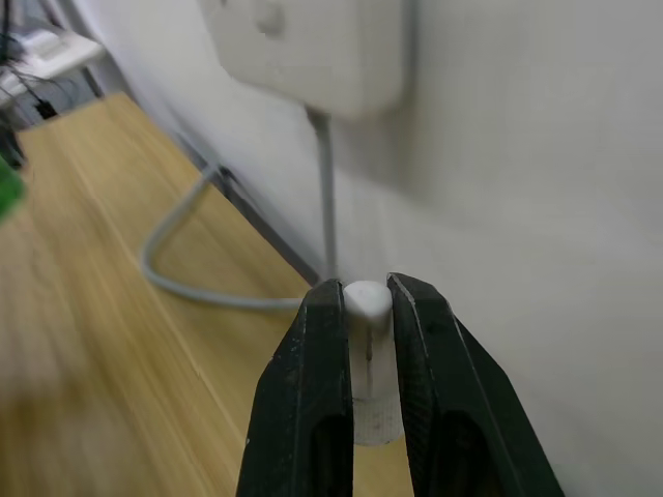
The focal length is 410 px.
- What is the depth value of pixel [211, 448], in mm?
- roughly 247 millimetres
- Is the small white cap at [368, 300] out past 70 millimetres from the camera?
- yep
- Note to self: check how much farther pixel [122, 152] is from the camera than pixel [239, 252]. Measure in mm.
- roughly 121 millimetres
